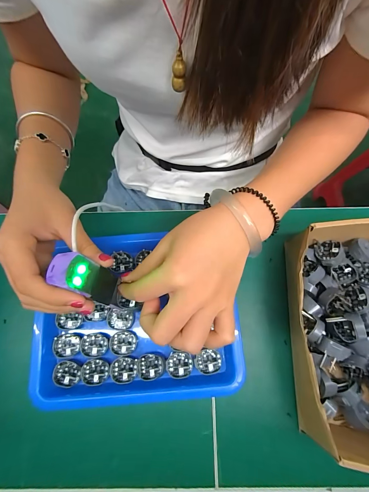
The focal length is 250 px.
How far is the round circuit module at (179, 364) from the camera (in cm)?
26.7
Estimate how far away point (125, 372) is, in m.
0.265
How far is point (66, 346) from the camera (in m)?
0.272
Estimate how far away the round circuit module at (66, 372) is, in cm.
26.6
